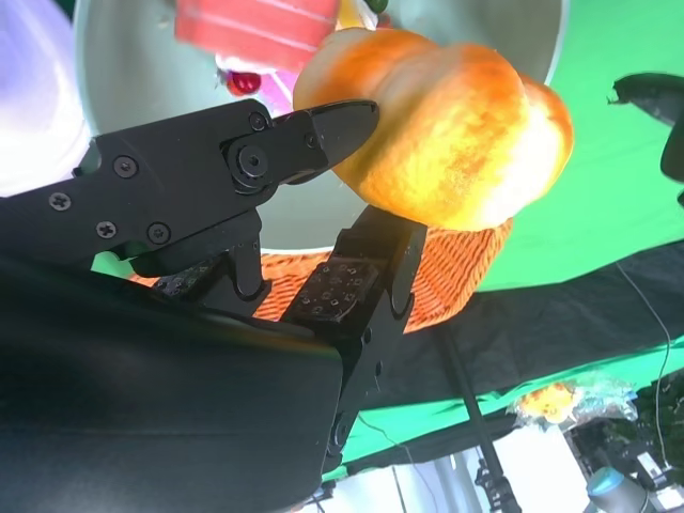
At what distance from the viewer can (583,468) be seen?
5.689 feet

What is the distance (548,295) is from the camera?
2.985 feet

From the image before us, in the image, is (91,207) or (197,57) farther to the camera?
(197,57)

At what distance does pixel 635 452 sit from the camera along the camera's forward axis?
0.950 m

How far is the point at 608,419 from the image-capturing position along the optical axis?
0.997 m

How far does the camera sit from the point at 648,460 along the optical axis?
3.069 ft

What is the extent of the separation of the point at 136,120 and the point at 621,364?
1.018m

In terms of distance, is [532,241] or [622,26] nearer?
[622,26]

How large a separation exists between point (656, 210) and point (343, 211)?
0.483 m

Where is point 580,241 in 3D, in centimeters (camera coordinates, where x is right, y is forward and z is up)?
(31.3, 55.2, 1.9)

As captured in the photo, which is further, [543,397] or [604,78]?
[543,397]

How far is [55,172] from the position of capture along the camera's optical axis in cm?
25.6

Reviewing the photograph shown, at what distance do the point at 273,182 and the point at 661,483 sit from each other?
1.193 metres

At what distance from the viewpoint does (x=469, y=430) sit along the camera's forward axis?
108.8 cm

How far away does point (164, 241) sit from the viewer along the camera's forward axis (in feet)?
0.305

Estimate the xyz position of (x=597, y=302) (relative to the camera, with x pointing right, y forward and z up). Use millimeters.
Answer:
(544, 894, -103)

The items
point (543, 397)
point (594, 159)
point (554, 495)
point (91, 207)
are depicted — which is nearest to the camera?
point (91, 207)

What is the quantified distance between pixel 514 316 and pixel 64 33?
0.886m

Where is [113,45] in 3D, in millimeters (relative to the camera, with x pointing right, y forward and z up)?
(-100, 177, 91)

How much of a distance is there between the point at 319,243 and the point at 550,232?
0.371 meters

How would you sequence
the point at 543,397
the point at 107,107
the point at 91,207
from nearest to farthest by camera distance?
the point at 91,207, the point at 107,107, the point at 543,397

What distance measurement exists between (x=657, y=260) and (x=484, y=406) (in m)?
0.502

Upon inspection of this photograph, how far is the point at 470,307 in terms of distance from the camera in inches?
35.75
